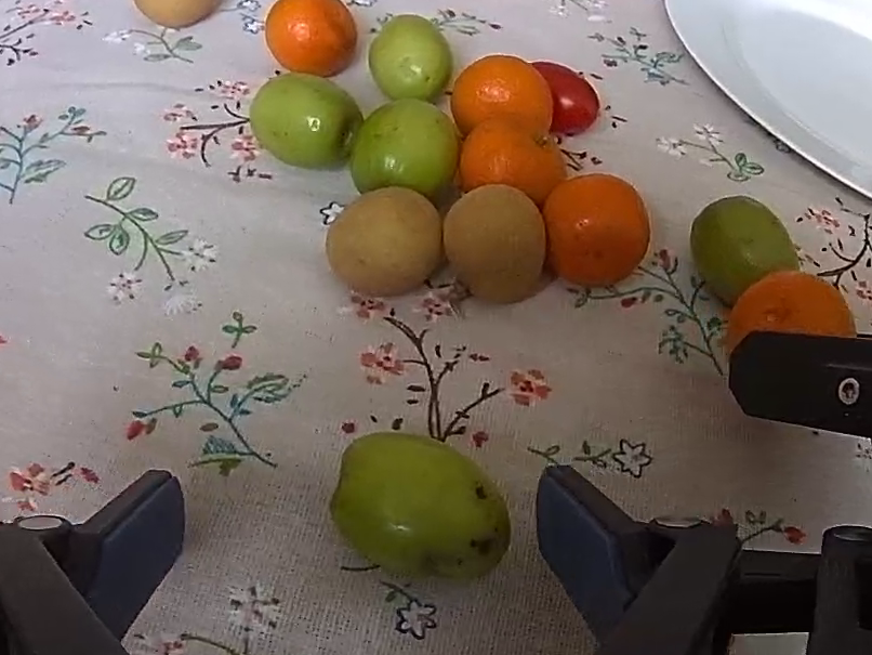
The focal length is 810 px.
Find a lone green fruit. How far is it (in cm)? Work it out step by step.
Location: (419, 503)
Endpoints: (333, 492), (511, 524)
Size in pixels = √((511 - 333)² + (524 - 492)²) = 181 px
True size ≈ 3.5 cm
Depth = focal length · true size / size in pixels = 810 · 3.5 / 181 = 15.7 cm
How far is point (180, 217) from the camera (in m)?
0.223
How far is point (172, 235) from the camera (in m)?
0.219
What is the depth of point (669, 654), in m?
0.069
